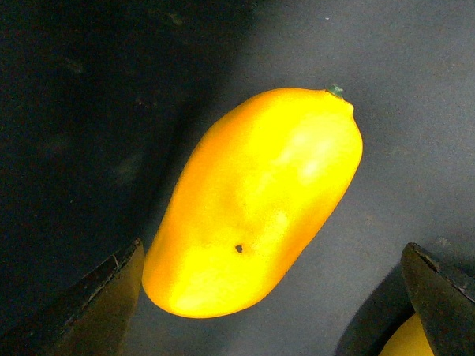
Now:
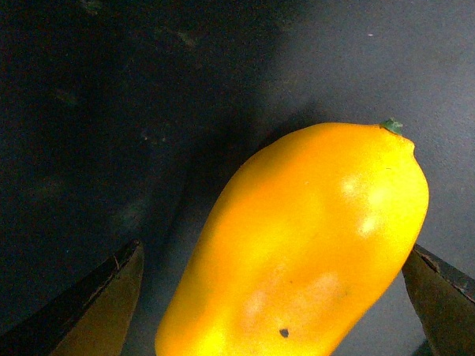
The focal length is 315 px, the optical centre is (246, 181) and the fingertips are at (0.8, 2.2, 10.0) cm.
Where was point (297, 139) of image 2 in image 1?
[254, 104]
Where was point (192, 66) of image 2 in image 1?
[179, 42]
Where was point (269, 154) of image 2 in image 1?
[231, 118]
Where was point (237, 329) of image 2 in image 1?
[201, 250]
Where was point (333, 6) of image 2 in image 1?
out of view
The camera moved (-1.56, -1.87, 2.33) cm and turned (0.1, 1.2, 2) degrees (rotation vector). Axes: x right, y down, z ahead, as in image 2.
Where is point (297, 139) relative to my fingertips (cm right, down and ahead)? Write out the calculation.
In image 1: (254, 104)
Lens distortion: small
With the camera's turn undone = (254, 104) rotated by (-0.1, -1.2, -2) degrees = (245, 104)
Shift in x = 245 - 297 = -52 px
Pixels from centre = 245 - 246 = -1 px
Depth = (focal length × move right - pixels from centre × move ahead) / shift = (315 × (-1.56) - (-1) × 2.33) / (-52) = (-491.4 - (-2.33)) / (-52) = -489.07 / (-52) = 9.4 cm
Right of the camera = (x - centre x) × depth / focal length = (297 - 246) × 9.4 / 315 = 1.5 cm
Down from the camera = (y - centre y) × depth / focal length = (139 - 181) × 9.4 / 315 = -1.3 cm
Offset = (right, down, depth) - fingertips = (1.5, -1.3, 9.4) - (0.8, 2.2, 10.0) = (0.7, -3.5, -0.6) cm
Between the fingers? no
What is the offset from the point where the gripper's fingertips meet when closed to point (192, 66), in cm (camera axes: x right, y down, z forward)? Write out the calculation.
In image 1: (179, 42)
Lens distortion: small
With the camera's turn undone = (179, 42) rotated by (-0.1, -1.2, -2) degrees = (167, 45)
Shift in x = 167 - 192 = -25 px
Pixels from centre = 167 - 246 = -79 px
Depth = (focal length × move right - pixels from centre × move ahead) / shift = (315 × (-1.56) - (-79) × 2.33) / (-25) = (-491.4 - (-184.07)) / (-25) = -307.33 / (-25) = 12.3 cm
Right of the camera = (x - centre x) × depth / focal length = (192 - 246) × 12.3 / 315 = -2.1 cm
Down from the camera = (y - centre y) × depth / focal length = (66 - 181) × 12.3 / 315 = -4.5 cm
Offset = (right, down, depth) - fingertips = (-2.1, -4.5, 12.3) - (0.8, 2.2, 10.0) = (-2.9, -6.7, 2.3) cm
Between the fingers? no
